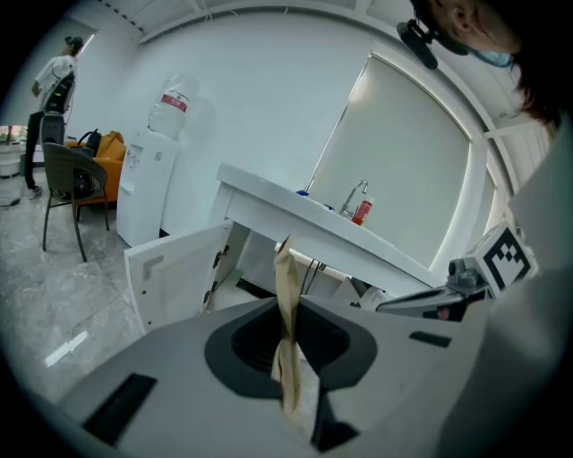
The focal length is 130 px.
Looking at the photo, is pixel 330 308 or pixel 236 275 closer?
pixel 330 308

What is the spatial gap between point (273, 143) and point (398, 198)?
102.9 cm

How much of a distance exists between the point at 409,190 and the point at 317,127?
0.89 metres

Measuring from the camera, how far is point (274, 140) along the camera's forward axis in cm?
75.9

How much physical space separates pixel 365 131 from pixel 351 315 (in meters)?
1.25

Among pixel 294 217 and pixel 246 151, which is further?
pixel 246 151

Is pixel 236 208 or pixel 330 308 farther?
pixel 236 208

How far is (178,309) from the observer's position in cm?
27.1

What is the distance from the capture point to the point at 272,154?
30.59 inches

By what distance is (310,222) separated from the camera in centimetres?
35.0

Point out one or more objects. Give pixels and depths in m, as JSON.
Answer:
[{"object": "flat brown paper packet", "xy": [285, 304], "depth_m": 0.090}]

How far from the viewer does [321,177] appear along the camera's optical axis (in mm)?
923

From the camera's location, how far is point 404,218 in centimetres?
90.8

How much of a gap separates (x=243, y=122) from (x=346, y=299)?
3.923 feet

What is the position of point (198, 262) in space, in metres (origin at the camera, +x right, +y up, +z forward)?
(-0.211, -0.078, 0.288)

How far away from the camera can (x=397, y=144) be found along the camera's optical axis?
0.81 meters

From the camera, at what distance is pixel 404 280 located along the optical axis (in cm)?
37.2

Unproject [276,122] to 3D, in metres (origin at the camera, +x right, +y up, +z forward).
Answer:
(-0.063, 0.690, 0.734)
